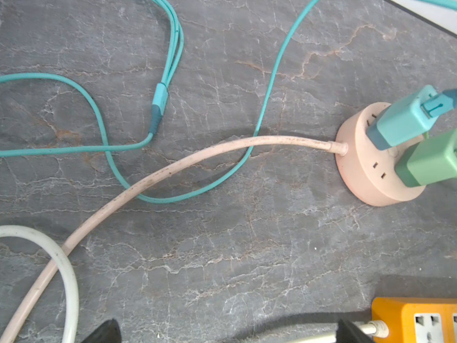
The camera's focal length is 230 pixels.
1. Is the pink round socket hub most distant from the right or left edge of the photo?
left
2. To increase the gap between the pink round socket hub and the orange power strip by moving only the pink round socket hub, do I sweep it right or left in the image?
left
